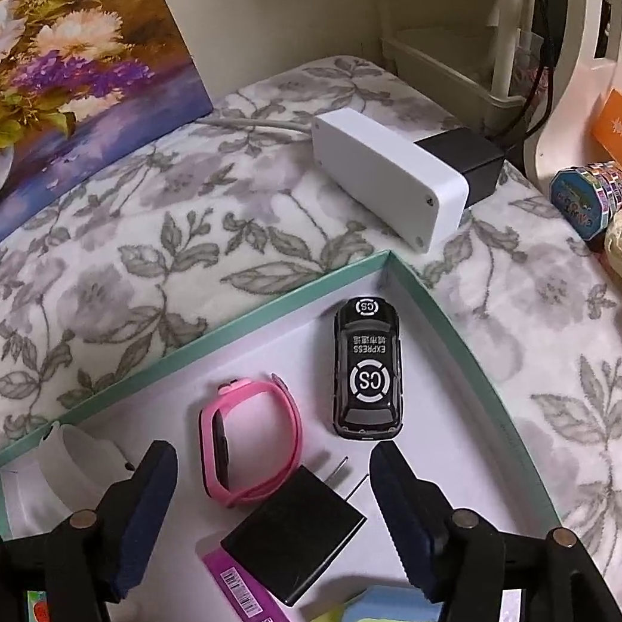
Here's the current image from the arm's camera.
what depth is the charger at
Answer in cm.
13.6 cm or so.
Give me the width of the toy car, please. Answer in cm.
About 3.1 cm, judging by the image.
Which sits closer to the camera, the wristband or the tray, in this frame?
The tray is closer.
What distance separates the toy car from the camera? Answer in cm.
Close to 15.6 cm.
